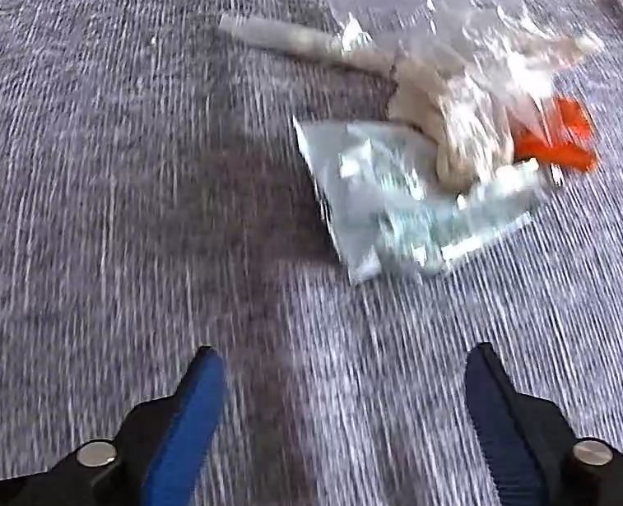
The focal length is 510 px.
Figure out whether the pale green packet at x=415, y=199 or the white rolled tube at x=283, y=37 is nearer the camera. The pale green packet.
So how far away from us is the spot at pixel x=363, y=464 in this picture? Answer in cm. Roughly 15.7 centimetres.
Say the depth of the crumpled cream wrapper at x=463, y=117. Answer in cm. Roughly 19.9 centimetres.
Work out how far the orange scrap at x=561, y=132 is from the camera's viewpoint. Answer in cm. Roughly 20.7 centimetres.
